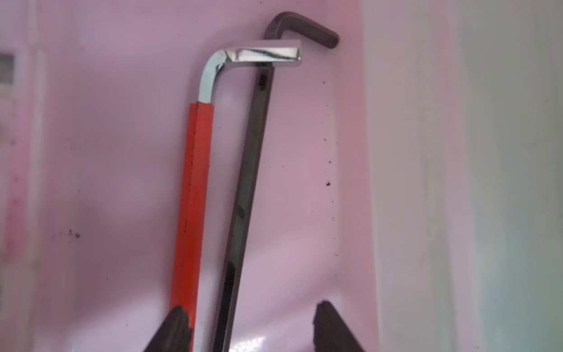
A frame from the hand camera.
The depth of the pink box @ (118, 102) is 5 in.
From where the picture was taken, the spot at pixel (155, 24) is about 5 in away.
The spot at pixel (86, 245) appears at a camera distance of 5 in.
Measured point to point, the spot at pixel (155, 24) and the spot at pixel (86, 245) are 4 in apart.
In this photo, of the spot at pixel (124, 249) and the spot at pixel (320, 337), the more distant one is the spot at pixel (124, 249).
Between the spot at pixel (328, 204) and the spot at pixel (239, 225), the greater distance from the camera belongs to the spot at pixel (328, 204).
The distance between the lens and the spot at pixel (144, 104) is 5 in.
